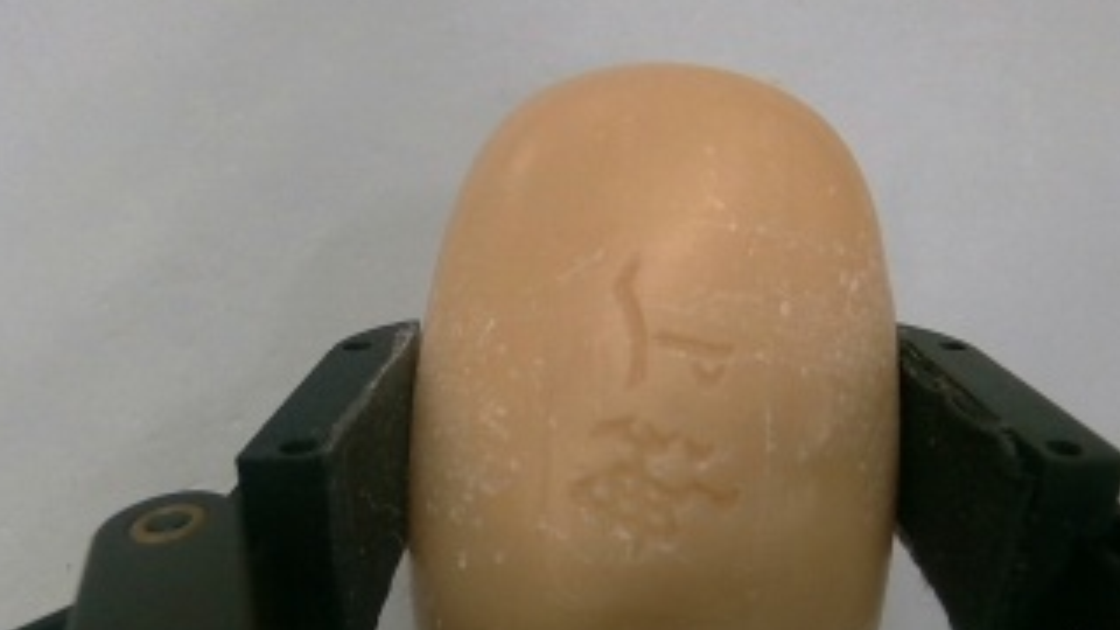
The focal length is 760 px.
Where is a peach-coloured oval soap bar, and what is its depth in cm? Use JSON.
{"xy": [656, 404], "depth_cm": 7.9}
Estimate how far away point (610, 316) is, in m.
0.081
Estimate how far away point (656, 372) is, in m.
0.079
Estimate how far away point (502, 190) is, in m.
0.093
